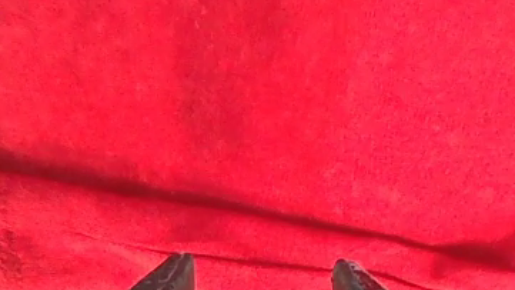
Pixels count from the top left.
gripper advance to level with the wrinkled red cloth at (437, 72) = 52 mm
the wrinkled red cloth lateral side vs the fingertips = right
